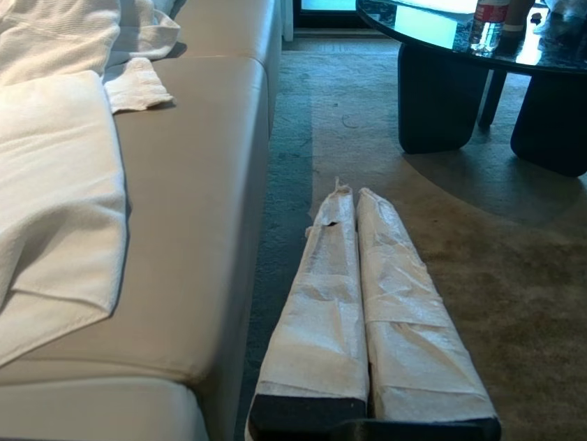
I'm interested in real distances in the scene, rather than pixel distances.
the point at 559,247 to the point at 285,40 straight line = 1.762 m
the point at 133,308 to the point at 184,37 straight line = 0.826 m
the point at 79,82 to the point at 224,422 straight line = 0.616 m
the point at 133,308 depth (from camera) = 0.454 m
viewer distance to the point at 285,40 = 2.397 m
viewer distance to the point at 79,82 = 0.778 m
